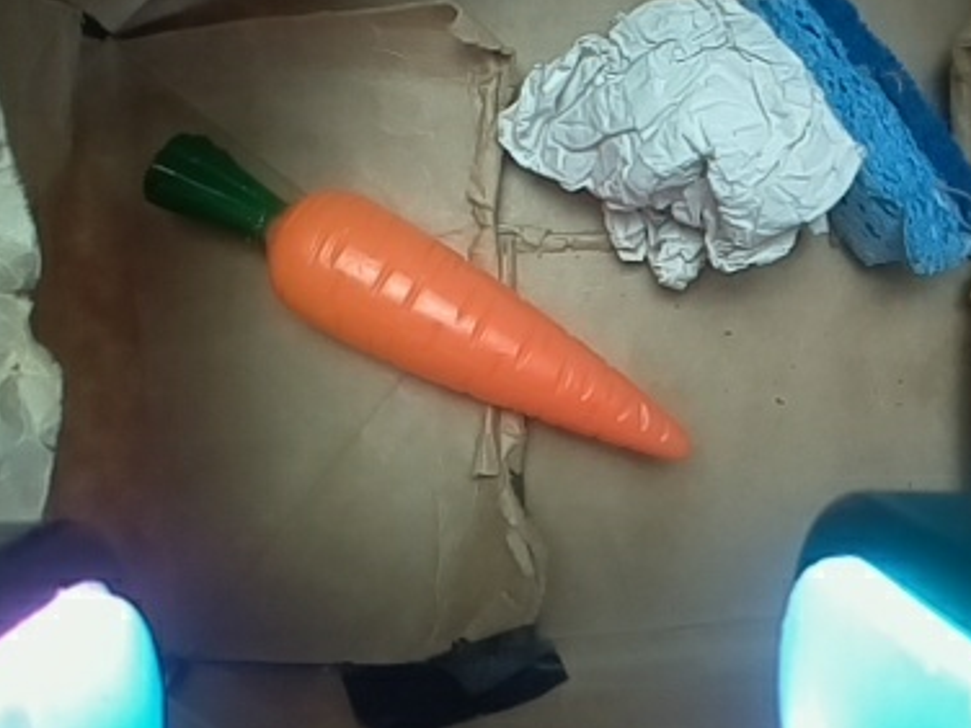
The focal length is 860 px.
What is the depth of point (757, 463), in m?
0.19
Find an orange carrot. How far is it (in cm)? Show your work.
Location: (463, 323)
Endpoints: (164, 151), (652, 456)
Span in the image = √((652 - 164)² + (456 - 151)²) = 575 px
Physical span ≈ 12.2 cm
Distance from the camera = focal length · physical span / span in the image = 860 · 12.2 / 575 = 18.2 cm
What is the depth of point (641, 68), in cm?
15.5
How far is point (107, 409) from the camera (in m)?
0.20
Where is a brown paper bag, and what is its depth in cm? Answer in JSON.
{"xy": [295, 502], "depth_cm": 19.9}
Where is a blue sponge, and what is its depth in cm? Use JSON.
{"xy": [889, 120], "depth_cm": 16.1}
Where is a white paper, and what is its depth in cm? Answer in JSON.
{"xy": [677, 132], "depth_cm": 15.0}
